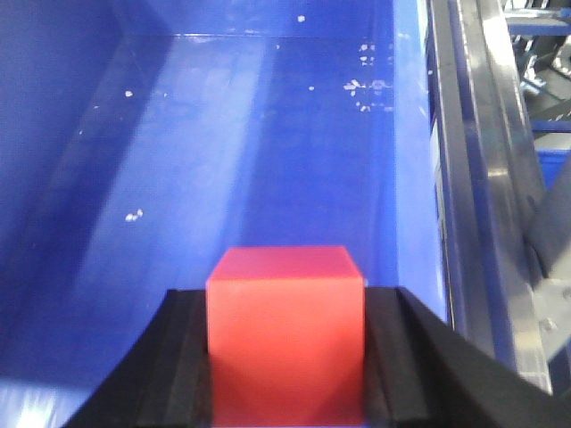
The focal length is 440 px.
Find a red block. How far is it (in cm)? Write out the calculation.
Location: (286, 305)
Edges: (208, 337), (363, 337)
Apparent span = 363 − 208 = 155 px
Physical span ≈ 3.3 cm
Depth = focal length × physical span / apparent span = 440 × 3.3 / 155 = 9.4 cm
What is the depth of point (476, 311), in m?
0.364
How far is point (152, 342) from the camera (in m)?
0.088
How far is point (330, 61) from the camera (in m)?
0.522
